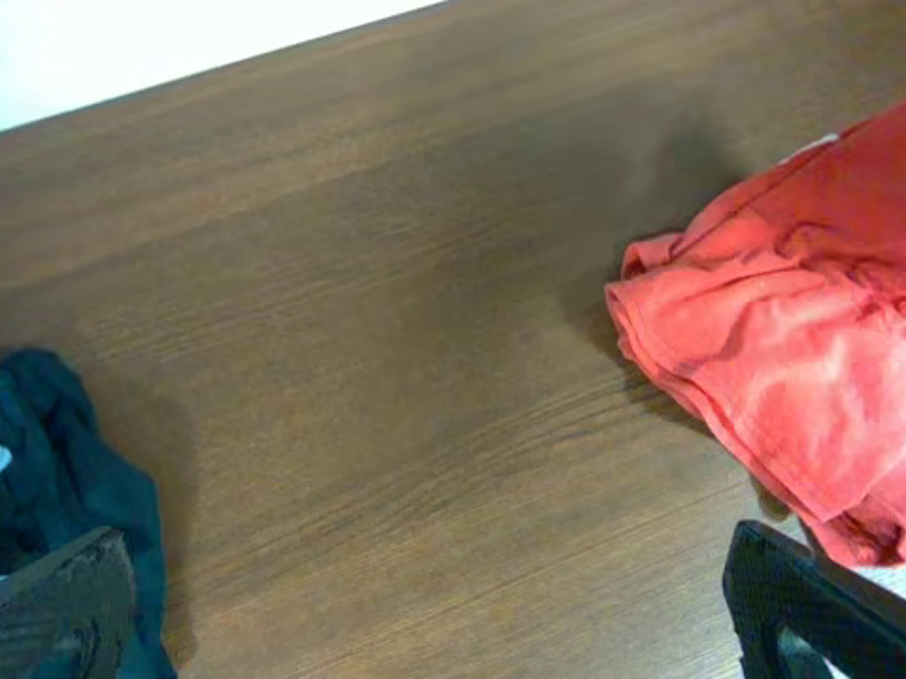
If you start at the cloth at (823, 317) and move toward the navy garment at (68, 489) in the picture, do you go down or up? Down
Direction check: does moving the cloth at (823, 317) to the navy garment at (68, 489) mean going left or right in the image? Left
